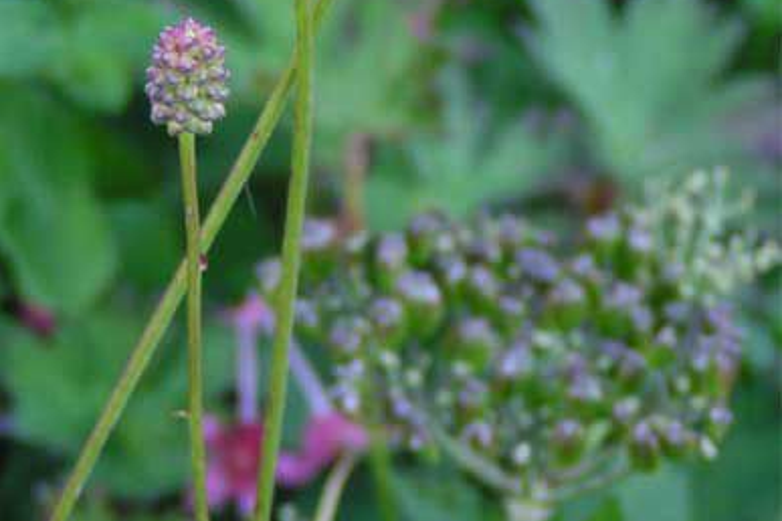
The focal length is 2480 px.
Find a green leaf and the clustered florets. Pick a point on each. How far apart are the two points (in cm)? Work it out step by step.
Green leaf: pixel (641, 67), depth ≈ 41.2 cm
Clustered florets: pixel (538, 336), depth ≈ 30.3 cm
Gap in the image plane ≈ 4.2 cm
Depth gap = 41.2 - 30.3 = 10.9 cm
Total distance = √(gap in the image plane² + depth gap²) = √(4.2² + 10.9²) = 11.7 cm
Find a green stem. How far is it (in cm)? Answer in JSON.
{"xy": [287, 271], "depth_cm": 24.2}
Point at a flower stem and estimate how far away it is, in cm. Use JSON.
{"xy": [199, 376], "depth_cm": 24.0}
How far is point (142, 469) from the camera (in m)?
0.36
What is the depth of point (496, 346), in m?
0.31
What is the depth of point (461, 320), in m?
0.31
